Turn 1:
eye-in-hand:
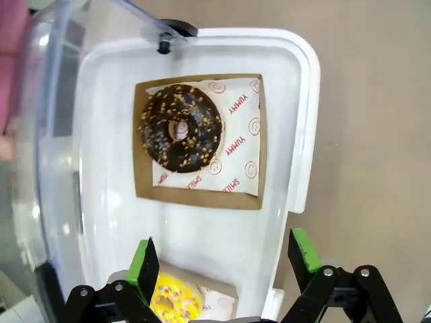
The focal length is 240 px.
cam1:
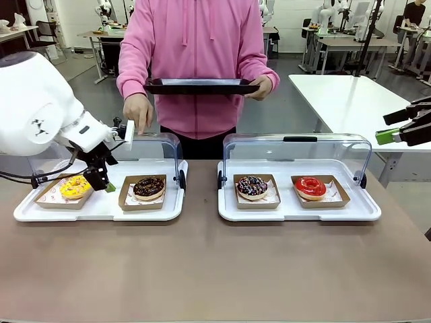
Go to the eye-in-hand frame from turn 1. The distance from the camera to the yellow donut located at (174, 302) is 275 mm.
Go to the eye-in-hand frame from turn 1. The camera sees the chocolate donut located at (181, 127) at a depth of 259 mm.
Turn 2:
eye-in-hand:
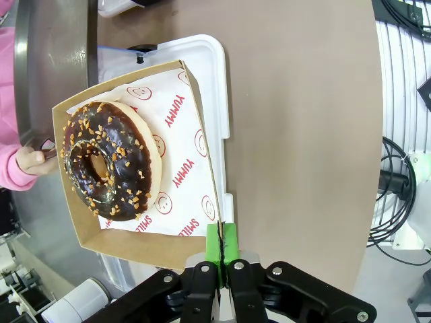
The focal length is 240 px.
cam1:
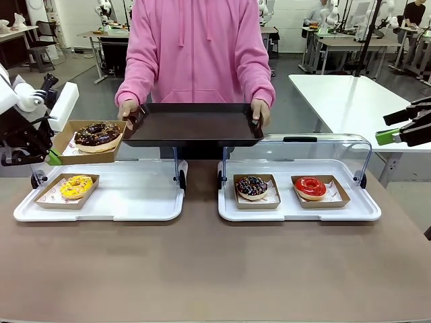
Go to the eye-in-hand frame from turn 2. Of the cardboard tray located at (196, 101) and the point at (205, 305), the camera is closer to the point at (205, 305).
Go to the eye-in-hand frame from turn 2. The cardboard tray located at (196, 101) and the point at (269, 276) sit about 101 mm from each other.
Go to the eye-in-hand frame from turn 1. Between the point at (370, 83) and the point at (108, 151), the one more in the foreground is the point at (370, 83).
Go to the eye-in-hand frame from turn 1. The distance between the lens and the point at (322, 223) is 248 mm.
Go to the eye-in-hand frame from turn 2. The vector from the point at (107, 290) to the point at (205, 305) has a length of 3128 mm.
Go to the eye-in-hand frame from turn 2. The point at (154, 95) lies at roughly 152 mm from the camera.
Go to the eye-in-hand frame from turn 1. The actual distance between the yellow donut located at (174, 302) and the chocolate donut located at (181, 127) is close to 218 mm.
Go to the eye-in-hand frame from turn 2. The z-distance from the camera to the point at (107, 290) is 2500 mm.
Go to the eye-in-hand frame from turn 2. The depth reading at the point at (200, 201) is 164 mm.
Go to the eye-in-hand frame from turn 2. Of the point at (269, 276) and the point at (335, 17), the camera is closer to the point at (269, 276).
